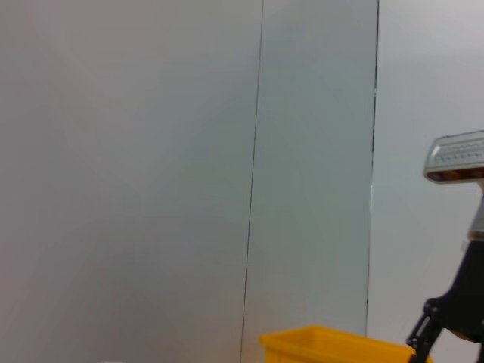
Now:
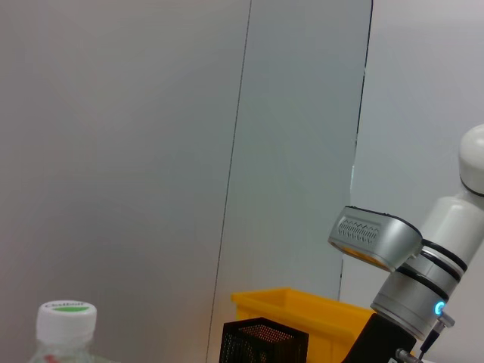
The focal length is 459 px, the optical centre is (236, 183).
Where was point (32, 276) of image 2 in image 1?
[69, 333]
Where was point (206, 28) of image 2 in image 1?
[220, 83]
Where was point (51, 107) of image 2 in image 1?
[81, 171]
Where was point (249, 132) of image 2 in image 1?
[266, 176]
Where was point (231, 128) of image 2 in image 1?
[249, 174]
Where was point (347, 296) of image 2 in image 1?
[375, 329]
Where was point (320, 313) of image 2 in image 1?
[349, 352]
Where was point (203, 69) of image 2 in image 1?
[219, 121]
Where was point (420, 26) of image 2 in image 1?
[425, 59]
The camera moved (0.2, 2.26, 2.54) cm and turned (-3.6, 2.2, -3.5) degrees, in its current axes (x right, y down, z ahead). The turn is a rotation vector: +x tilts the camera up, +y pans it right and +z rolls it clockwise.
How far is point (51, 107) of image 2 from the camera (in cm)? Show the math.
Same point in image 1: (81, 171)
Lens distortion: small
Corrected for the turn = (81, 171) rotated by (3.6, -2.2, 3.5) degrees = (62, 132)
Disparity in y = 132 − 107 = 25 px
Pixels from centre = 132 − 183 = -51 px
Depth = (focal length × move down − pixels from centre × move ahead) ÷ disparity = (459 × 2.26 − (-51) × 2.54) ÷ 25 = (1037.34 − (-129.54)) ÷ 25 = 1166.88 ÷ 25 = 46.7 cm
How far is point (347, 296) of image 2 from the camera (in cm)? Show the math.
Same point in image 1: (375, 329)
Lens distortion: small
Corrected for the turn = (375, 329) rotated by (3.6, -2.2, 3.5) degrees = (346, 304)
Disparity in y = 304 − 296 = 8 px, too small to triangulate
Depth ≈ 100.2 cm
